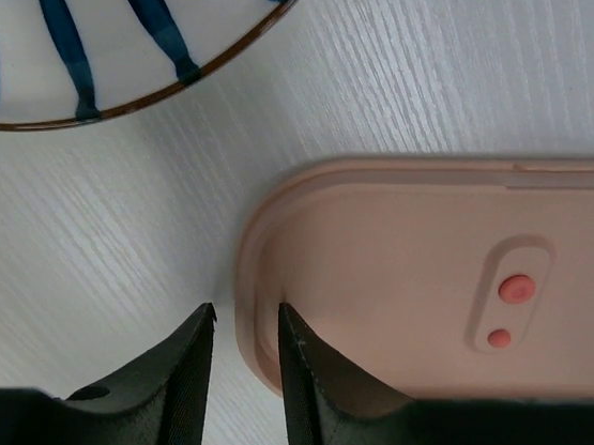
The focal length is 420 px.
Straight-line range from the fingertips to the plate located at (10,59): 10.1 centimeters.
